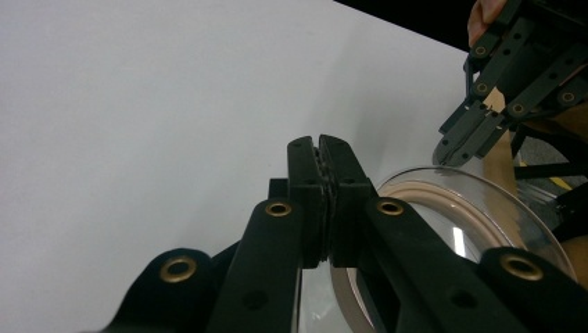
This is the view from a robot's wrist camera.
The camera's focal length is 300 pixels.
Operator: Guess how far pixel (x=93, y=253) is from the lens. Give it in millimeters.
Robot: Roughly 177 millimeters.
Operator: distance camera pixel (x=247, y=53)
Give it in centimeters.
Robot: About 32.2 centimeters from the camera.
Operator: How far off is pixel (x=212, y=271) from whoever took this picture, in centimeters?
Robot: 6.0 centimeters from the camera.
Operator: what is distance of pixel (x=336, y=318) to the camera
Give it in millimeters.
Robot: Roughly 188 millimeters.
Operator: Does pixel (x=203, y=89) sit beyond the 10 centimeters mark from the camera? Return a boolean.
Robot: True
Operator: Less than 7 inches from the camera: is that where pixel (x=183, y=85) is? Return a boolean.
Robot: False
